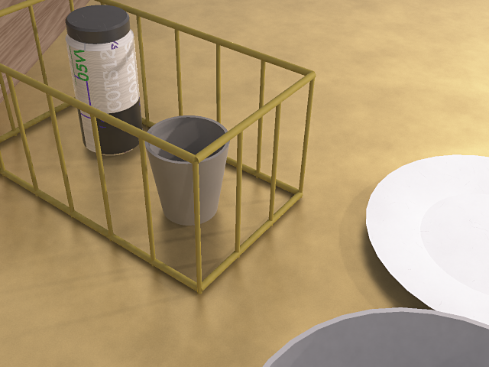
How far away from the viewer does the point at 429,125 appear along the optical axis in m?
0.711

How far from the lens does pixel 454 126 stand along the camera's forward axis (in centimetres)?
70.9

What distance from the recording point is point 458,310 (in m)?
0.478

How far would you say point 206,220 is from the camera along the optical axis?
22.45 inches

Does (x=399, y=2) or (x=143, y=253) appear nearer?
(x=143, y=253)

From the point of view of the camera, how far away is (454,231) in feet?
1.843

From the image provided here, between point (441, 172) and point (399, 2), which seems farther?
point (399, 2)

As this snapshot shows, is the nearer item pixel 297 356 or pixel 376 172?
pixel 297 356

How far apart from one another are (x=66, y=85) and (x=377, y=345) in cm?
54.7

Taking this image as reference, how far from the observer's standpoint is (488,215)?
58.0 cm

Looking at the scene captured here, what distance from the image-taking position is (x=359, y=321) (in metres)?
0.344

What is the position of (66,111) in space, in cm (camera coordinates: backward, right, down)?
(-71.5, -20.9, -8.4)

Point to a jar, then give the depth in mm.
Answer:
(105, 74), 583 mm

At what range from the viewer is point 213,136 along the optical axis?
56.5 centimetres

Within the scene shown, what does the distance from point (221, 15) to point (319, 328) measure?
69.7cm

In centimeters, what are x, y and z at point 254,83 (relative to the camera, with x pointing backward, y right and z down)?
(-77.6, 1.2, -12.7)

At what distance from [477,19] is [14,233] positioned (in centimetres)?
75.7

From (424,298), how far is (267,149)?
0.821 feet
